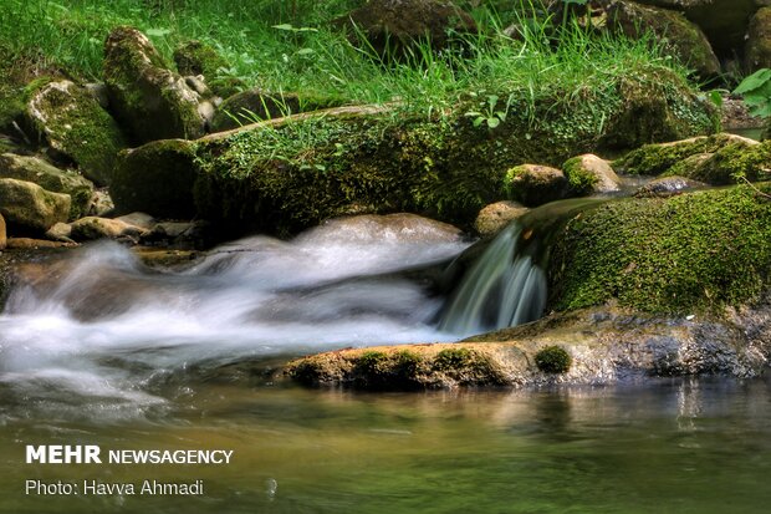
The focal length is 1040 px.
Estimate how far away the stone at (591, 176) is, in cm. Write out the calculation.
Opposite edges: (563, 173), (617, 174)
True size ≈ 29.4 cm
Apparent size = √((617 − 563)² + (174 − 173)²) = 54 px
Depth = focal length × true size ÷ apparent size = 1040 × 29.4 ÷ 54 = 566.2 cm
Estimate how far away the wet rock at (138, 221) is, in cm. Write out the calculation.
Opposite edges: (116, 217), (151, 228)
True size ≈ 26.9 cm
Apparent size = √((151 − 116)² + (228 − 217)²) = 37 px
Depth = focal length × true size ÷ apparent size = 1040 × 26.9 ÷ 37 = 756.1 cm
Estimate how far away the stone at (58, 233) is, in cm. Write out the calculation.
Opposite edges: (46, 235), (73, 239)
True size ≈ 18.8 cm
Apparent size = √((73 − 46)² + (239 − 235)²) = 27 px
Depth = focal length × true size ÷ apparent size = 1040 × 18.8 ÷ 27 = 724.1 cm
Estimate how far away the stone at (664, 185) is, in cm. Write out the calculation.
Opposite edges: (631, 195), (702, 183)
True size ≈ 34.9 cm
Apparent size = √((702 − 631)² + (195 − 183)²) = 72 px
Depth = focal length × true size ÷ apparent size = 1040 × 34.9 ÷ 72 = 504.1 cm
